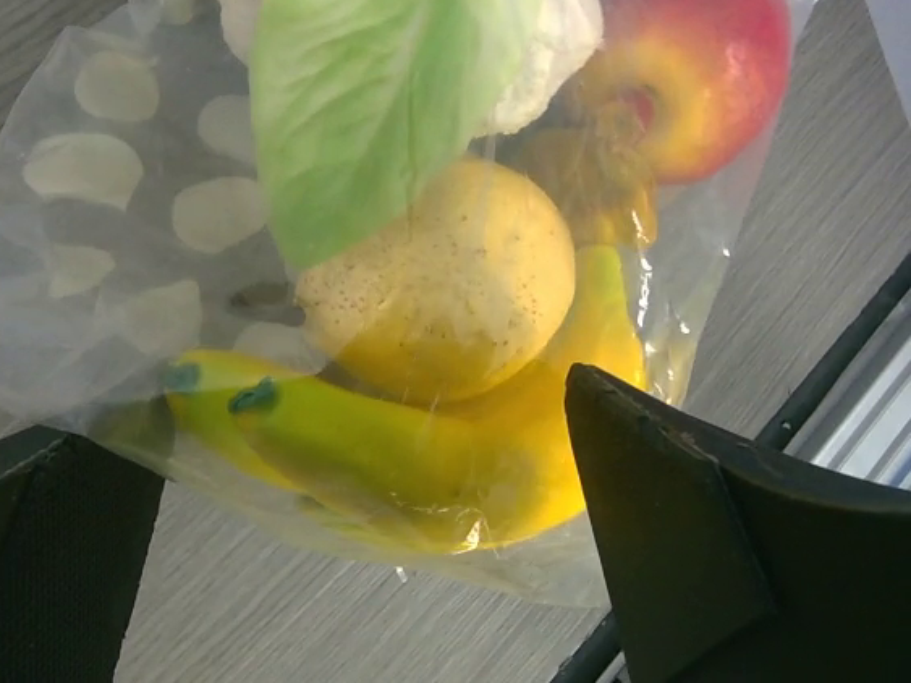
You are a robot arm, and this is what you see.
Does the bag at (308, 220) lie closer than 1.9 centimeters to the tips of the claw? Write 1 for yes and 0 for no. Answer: 0
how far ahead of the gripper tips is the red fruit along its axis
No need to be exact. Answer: 10 centimeters.
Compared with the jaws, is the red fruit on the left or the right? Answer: Right.
